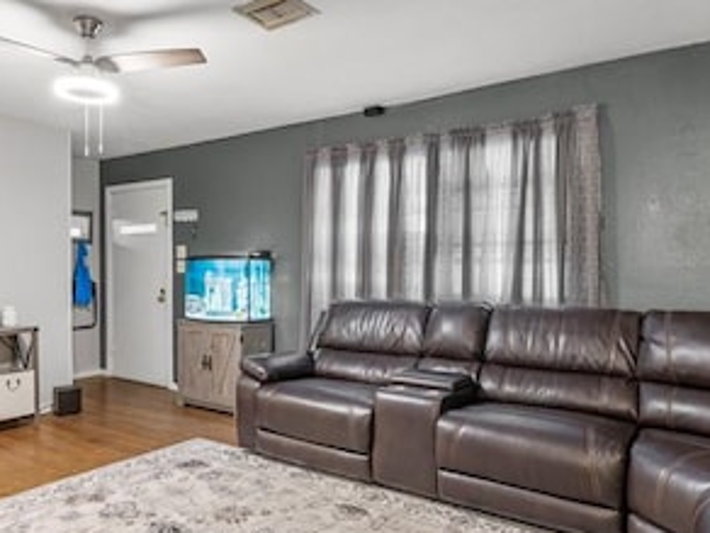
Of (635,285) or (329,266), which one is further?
(329,266)

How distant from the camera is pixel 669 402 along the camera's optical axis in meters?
3.23

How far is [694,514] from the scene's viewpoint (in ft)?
7.94

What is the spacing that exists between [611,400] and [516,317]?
72 cm

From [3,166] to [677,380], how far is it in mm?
4982

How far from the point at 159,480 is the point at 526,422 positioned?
6.85 feet

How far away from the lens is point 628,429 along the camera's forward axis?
3.08 metres

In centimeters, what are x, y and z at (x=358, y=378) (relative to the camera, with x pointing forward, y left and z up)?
(415, 1, -79)

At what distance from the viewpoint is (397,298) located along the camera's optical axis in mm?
4670

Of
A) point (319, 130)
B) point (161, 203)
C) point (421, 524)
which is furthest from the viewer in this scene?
point (161, 203)

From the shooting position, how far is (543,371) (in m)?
3.69

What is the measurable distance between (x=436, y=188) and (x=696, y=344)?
77.6 inches

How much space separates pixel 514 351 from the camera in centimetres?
377

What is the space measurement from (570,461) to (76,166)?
5770 millimetres

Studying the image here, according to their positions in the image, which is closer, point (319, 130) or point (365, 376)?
point (365, 376)

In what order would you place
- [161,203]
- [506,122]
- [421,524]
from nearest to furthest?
[421,524]
[506,122]
[161,203]

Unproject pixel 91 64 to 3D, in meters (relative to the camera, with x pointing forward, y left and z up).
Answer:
(2.92, 1.42, 1.08)

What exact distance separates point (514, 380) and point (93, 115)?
3.85 m

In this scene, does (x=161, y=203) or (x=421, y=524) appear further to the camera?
(x=161, y=203)

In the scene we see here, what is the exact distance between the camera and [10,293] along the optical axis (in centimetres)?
461

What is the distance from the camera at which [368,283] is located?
4.81 m

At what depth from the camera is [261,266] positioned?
5.37m

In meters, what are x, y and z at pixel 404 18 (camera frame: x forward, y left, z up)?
(3.10, -0.23, 1.29)
